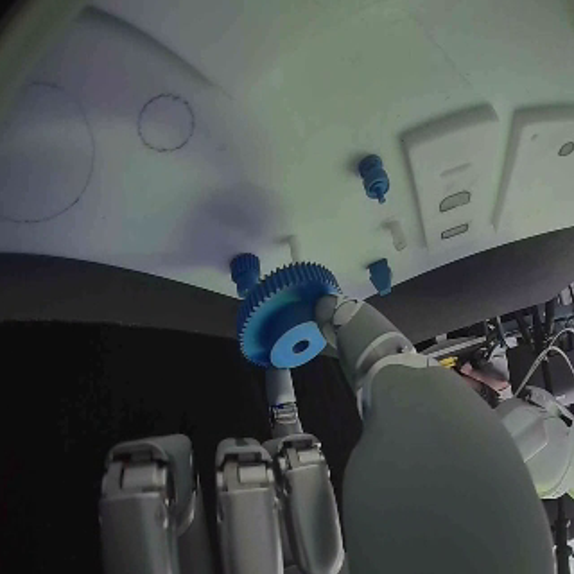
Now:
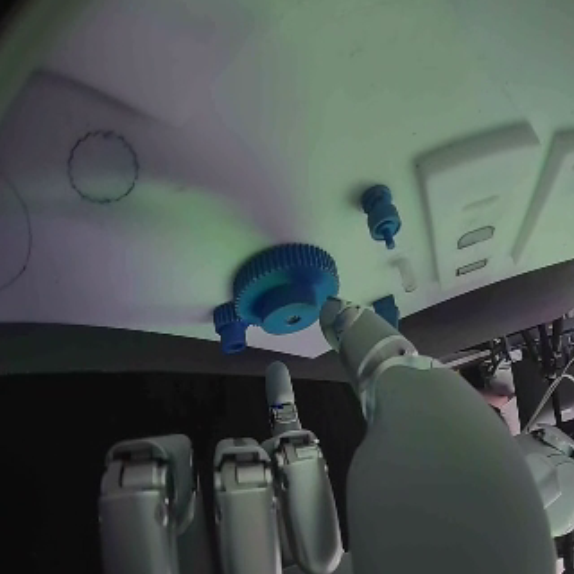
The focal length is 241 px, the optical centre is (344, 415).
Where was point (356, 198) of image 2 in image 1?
[354, 165]
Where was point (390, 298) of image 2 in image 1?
[383, 262]
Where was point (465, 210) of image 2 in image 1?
[443, 176]
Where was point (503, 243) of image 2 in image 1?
[481, 208]
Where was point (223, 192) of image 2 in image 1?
[253, 154]
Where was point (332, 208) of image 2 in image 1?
[335, 175]
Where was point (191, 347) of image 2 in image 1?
[204, 303]
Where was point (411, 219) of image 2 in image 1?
[399, 184]
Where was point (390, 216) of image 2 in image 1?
[381, 177]
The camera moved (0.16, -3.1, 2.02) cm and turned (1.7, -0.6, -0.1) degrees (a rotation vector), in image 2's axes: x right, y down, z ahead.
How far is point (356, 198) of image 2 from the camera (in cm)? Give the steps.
Same point in image 1: (354, 165)
Lens distortion: too large to triangulate
Estimated depth ≈ 8.6 cm
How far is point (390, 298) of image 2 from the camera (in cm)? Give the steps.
Same point in image 1: (383, 262)
Lens distortion: too large to triangulate
Estimated depth ≈ 18.5 cm
